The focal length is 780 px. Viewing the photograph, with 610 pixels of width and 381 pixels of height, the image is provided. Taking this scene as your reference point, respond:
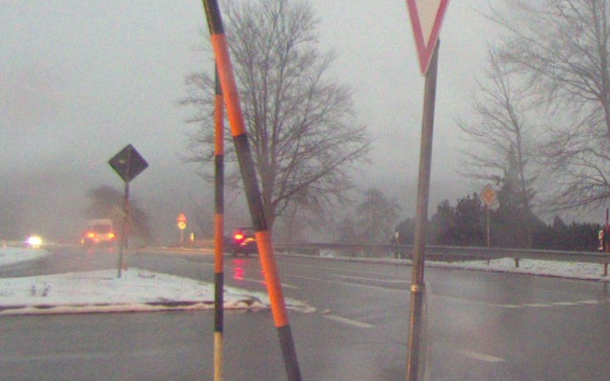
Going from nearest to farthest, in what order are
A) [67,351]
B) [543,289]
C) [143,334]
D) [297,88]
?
[67,351] < [143,334] < [543,289] < [297,88]

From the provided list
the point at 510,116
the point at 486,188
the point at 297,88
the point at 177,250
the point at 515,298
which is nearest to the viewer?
the point at 515,298

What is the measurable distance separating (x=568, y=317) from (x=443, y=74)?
330 inches

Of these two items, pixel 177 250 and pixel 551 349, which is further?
pixel 177 250

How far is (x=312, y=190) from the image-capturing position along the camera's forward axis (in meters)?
52.4

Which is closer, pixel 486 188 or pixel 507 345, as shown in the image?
pixel 507 345

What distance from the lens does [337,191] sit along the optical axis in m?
52.9

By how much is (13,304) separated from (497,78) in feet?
81.6

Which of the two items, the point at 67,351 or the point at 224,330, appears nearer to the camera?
the point at 67,351

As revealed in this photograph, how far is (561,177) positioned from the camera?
33029 millimetres

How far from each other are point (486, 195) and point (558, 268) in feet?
16.9

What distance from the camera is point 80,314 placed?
483 inches

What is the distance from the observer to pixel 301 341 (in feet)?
30.1

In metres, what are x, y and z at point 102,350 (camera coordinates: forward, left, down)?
(8.67, 2.10, 1.63)

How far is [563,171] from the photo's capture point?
28903mm

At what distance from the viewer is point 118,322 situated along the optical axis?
1074cm

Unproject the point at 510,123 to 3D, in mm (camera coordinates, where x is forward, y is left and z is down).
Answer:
(32528, -8847, -2795)

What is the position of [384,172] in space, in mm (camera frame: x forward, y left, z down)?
(3951, -413, -90)

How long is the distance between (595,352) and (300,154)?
42.6m

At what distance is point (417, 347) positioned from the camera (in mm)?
9003

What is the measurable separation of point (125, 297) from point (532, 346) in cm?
665

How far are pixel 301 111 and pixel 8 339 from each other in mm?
39662

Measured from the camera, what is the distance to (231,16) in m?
2.70
